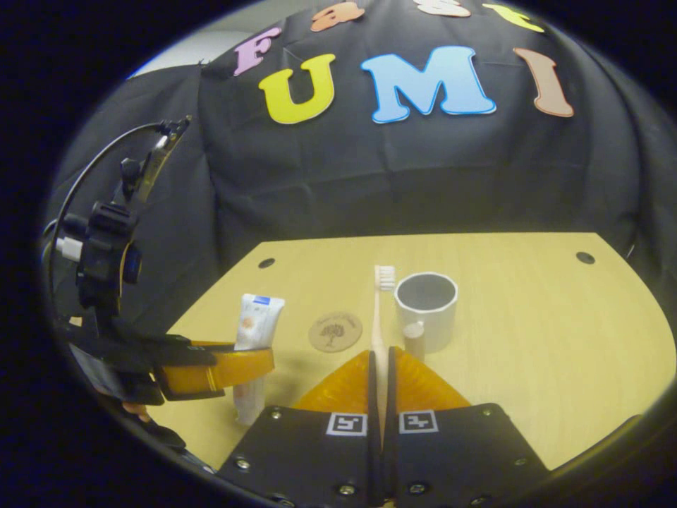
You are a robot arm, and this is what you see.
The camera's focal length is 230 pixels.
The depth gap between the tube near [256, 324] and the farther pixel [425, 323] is 3.1 centimeters.
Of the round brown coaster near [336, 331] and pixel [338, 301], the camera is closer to the round brown coaster near [336, 331].
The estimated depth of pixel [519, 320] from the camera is 23.7 centimeters.
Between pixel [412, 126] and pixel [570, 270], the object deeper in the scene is pixel [412, 126].
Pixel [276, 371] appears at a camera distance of 29.1 centimeters.
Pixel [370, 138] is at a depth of 59.0 centimeters.
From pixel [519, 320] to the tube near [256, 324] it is 34.3 centimeters.
